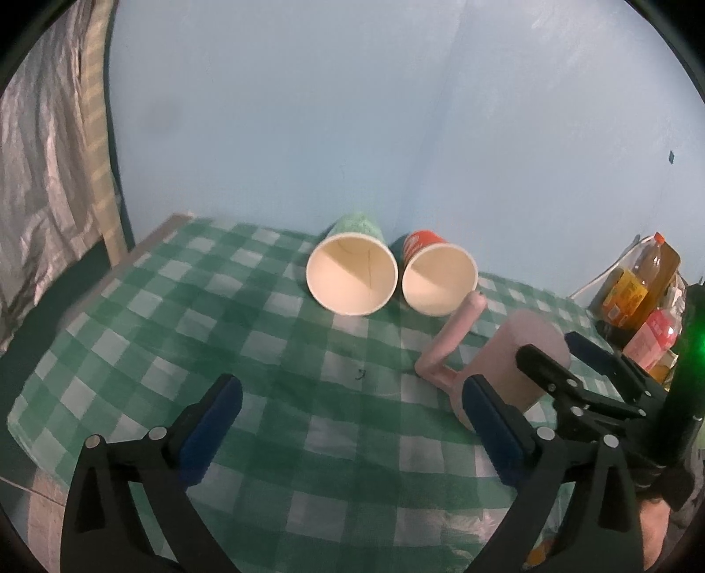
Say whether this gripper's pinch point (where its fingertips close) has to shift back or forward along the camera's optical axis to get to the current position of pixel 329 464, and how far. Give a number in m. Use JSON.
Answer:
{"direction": "forward", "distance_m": 0.027}

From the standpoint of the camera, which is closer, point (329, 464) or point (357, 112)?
point (329, 464)

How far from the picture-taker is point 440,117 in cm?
27.8

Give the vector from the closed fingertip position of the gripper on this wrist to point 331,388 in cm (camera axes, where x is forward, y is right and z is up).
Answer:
(7.5, -1.4, -3.7)

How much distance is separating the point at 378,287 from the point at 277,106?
0.264 metres

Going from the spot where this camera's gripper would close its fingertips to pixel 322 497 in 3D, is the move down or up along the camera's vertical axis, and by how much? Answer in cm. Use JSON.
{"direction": "down", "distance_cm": 9.4}

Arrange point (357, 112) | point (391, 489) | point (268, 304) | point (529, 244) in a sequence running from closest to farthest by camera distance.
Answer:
point (391, 489), point (268, 304), point (357, 112), point (529, 244)

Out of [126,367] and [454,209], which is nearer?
[126,367]

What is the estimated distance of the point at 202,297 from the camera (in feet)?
0.797

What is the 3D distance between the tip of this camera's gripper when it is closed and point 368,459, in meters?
0.087

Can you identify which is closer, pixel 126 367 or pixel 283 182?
pixel 126 367

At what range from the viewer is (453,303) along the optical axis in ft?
0.998

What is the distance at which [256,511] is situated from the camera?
0.397 ft

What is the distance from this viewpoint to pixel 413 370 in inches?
9.36

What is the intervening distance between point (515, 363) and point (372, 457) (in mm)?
118

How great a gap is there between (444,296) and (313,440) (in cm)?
22.4

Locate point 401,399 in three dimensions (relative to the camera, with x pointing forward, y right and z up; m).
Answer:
(0.212, 0.043, -0.085)

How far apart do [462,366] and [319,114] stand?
34.0cm

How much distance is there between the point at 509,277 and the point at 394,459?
0.398 m

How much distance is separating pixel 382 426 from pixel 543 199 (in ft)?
1.335

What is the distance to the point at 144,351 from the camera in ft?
0.588

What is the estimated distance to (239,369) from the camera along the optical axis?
198 millimetres

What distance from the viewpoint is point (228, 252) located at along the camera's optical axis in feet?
1.007

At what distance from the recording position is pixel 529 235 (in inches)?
14.77

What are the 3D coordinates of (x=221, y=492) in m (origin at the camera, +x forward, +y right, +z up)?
(0.123, -0.081, -0.122)

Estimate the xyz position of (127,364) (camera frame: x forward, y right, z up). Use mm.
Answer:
(164, -186, -56)

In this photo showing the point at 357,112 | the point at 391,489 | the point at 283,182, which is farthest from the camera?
the point at 283,182
